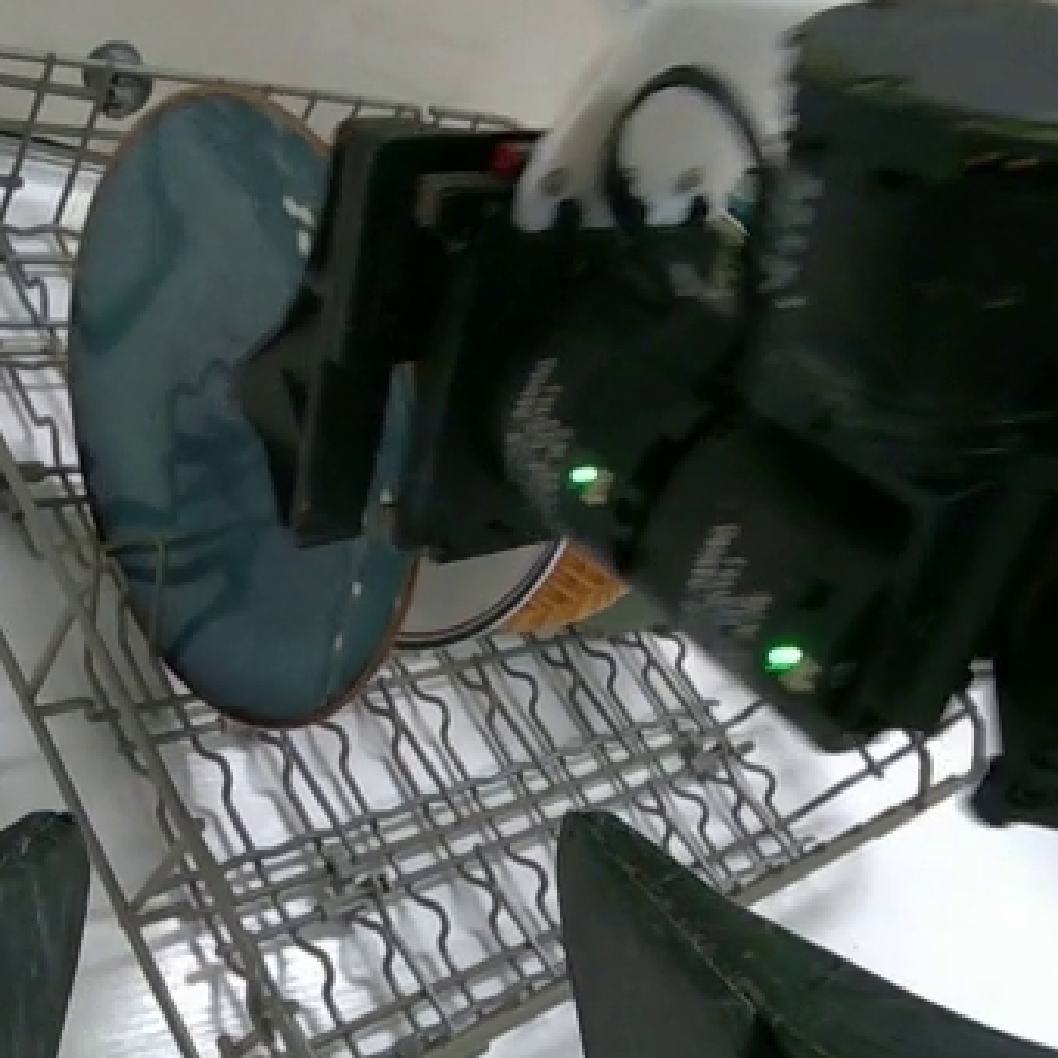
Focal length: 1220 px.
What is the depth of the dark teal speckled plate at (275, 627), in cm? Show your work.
Physical span ≈ 20.8 cm
Opposite edges: (170, 99), (308, 719)
Apparent span = sqrt((308 - 170)^2 + (719 - 99)^2) = 635 px
Depth = focal length * physical span / apparent span = 1220 * 20.8 / 635 = 40.0 cm
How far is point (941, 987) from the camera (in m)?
0.60
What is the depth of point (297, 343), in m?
0.31
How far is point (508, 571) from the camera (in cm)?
47.0
